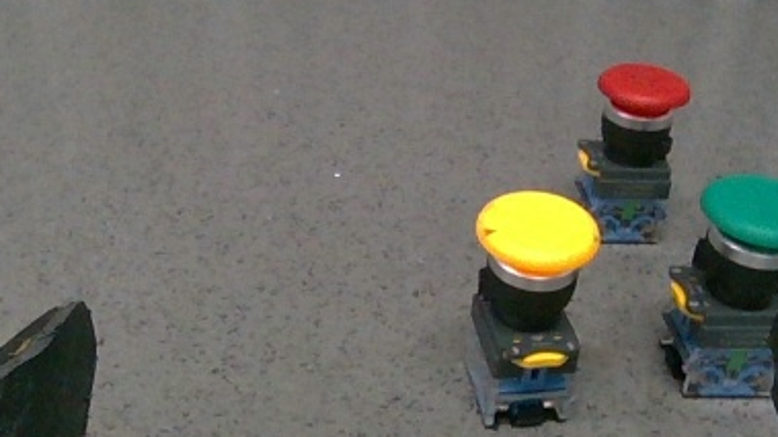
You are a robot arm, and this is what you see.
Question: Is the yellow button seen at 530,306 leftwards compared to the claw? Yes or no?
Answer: No

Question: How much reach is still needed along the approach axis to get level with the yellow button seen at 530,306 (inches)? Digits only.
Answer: 4.9

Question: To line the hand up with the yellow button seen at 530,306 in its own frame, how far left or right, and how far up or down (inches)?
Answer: right: 2.0; down: 4.1

